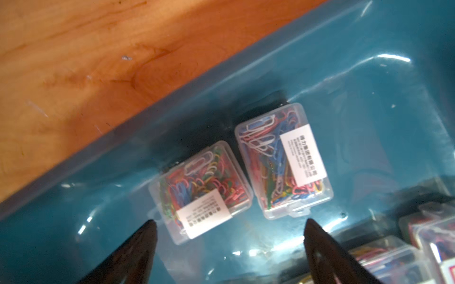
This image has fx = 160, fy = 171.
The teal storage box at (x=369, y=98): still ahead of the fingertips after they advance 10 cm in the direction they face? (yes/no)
No
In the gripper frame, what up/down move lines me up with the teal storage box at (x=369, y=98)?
Up by 5.7 cm
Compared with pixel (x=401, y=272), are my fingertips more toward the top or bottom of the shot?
Top
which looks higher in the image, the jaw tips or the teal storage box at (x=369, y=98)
The teal storage box at (x=369, y=98)
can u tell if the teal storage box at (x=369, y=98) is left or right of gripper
right
